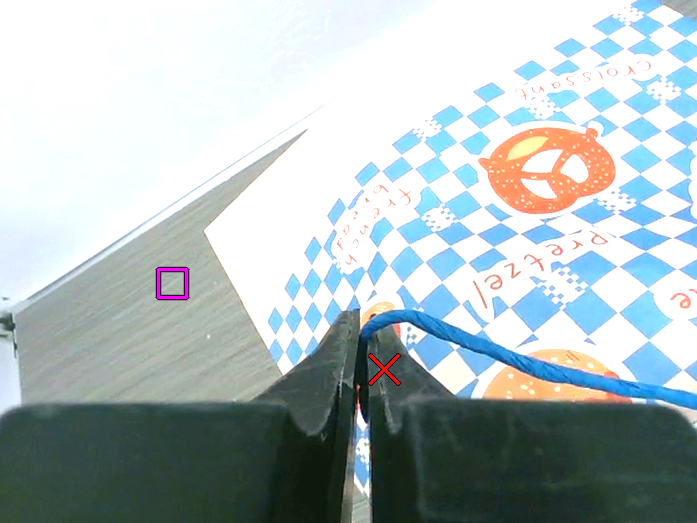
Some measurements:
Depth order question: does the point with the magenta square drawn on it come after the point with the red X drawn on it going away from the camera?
Yep.
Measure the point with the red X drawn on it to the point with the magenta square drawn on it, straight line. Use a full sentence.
Going straight from the point with the red X drawn on it to the point with the magenta square drawn on it covers 47 centimeters.
